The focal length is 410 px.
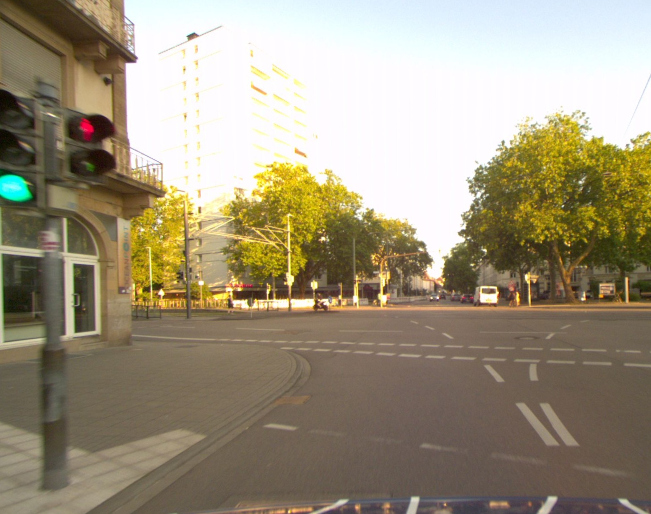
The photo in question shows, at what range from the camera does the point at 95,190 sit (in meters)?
3.70

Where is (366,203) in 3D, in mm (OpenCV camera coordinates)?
(7162, -8449, 65857)

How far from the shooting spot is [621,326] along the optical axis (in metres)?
13.2

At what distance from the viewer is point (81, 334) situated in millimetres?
13047

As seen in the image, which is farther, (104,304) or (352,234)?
(352,234)

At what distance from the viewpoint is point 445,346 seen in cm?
1127

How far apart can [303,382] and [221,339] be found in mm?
9699

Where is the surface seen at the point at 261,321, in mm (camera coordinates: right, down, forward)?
(-3484, 3916, 25516)

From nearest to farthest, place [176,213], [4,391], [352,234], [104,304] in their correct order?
[4,391]
[104,304]
[352,234]
[176,213]

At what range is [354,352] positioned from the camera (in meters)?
11.4

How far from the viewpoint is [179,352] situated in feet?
41.7

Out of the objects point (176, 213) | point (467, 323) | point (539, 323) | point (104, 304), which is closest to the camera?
point (104, 304)

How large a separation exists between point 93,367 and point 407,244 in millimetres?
71140

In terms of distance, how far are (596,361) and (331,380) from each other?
5.66 meters

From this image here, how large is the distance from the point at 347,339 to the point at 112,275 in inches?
283

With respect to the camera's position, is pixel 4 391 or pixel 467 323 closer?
pixel 4 391

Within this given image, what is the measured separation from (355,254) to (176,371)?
46.4 m

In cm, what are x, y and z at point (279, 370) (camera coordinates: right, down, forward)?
(-89, 248, 906)

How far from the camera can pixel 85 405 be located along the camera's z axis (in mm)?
6885

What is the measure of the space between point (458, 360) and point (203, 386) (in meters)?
5.48

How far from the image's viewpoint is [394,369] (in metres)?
8.58

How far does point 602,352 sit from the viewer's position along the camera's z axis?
27.9 feet

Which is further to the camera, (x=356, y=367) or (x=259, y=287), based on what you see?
(x=259, y=287)
